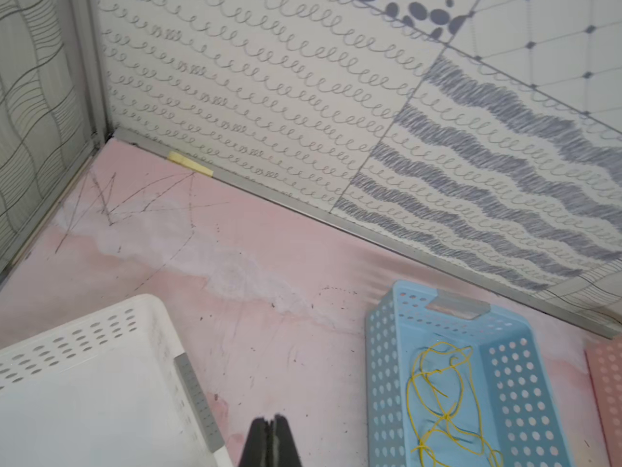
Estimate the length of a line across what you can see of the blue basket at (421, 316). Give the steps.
True span ~ 22.0 cm
Opposite edges: (368, 418), (557, 413)
Span in the image = sqrt((557 - 368)**2 + (418 - 413)**2) = 189 px
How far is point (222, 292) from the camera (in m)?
0.416
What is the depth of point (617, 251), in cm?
48.1
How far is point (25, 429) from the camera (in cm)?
29.5
